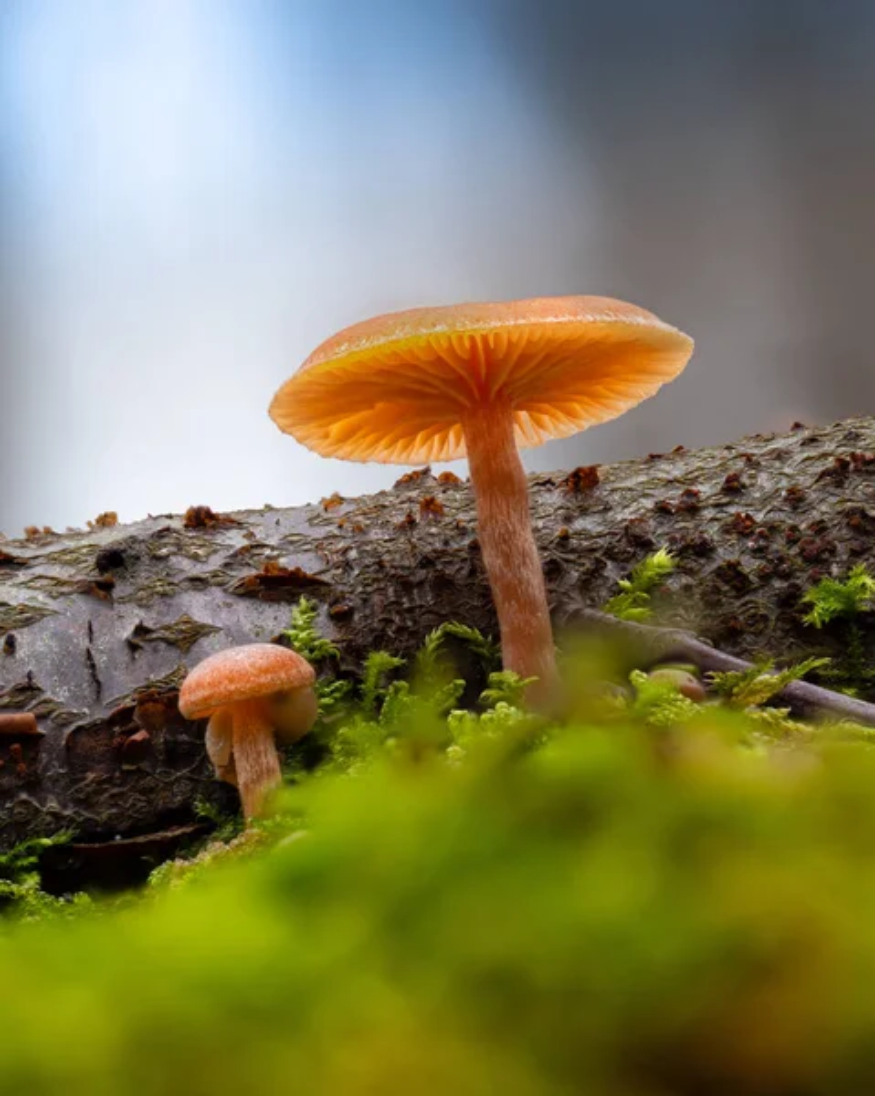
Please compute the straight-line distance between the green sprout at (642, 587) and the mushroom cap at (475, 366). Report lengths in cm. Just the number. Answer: 2.4
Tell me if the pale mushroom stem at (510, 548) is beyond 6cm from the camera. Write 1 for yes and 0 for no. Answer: 1
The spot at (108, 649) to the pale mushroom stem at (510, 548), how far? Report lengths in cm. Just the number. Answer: 3.4
